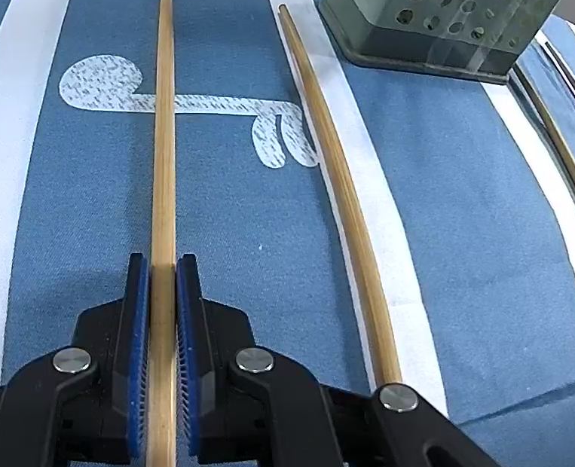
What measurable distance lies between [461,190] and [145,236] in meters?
0.136

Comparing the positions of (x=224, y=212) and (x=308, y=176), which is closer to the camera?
(x=224, y=212)

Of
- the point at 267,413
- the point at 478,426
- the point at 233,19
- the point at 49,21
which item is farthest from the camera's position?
the point at 233,19

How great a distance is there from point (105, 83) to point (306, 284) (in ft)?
0.342

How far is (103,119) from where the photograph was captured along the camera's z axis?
0.495ft

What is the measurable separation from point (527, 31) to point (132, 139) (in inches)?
9.17

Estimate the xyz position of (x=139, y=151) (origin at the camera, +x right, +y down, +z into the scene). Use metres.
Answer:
(-0.050, -0.027, 0.150)

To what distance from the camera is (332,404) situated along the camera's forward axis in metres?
0.080

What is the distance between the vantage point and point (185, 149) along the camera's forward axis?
157 millimetres

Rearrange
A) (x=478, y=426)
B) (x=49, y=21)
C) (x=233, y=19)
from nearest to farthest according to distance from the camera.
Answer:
(x=478, y=426)
(x=49, y=21)
(x=233, y=19)

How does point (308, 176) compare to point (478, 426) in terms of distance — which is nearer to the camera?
point (478, 426)

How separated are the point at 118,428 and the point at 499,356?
0.466 ft

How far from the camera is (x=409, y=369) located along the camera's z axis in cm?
14.4

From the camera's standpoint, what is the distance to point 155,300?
0.390 ft

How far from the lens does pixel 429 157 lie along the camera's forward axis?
0.200 metres

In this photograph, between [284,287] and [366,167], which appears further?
[366,167]

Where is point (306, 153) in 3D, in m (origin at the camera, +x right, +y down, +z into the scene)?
(0.007, -0.030, 0.175)

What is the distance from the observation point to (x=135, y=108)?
0.520 feet

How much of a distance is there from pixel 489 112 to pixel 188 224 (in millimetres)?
188

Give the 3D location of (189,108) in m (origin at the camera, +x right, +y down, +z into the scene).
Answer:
(-0.036, -0.047, 0.167)

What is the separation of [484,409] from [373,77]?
0.156 metres

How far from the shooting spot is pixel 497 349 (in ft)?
0.524

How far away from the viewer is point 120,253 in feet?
0.425
